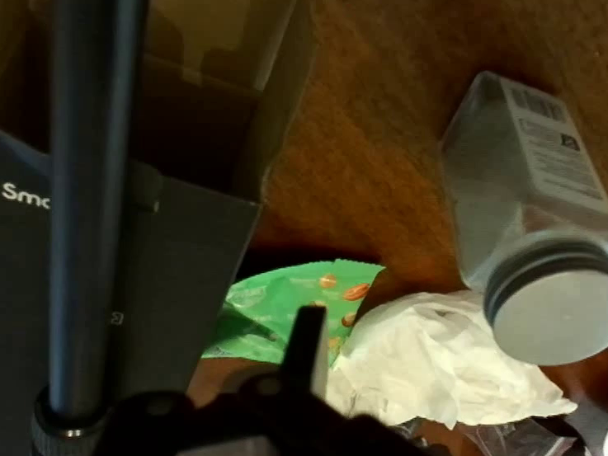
width of the bottle (centimeters) ... 5.2
nearest pick (the white tissue, the bottle) ... bottle
depth to the green packet (centimeters) ... 31.3
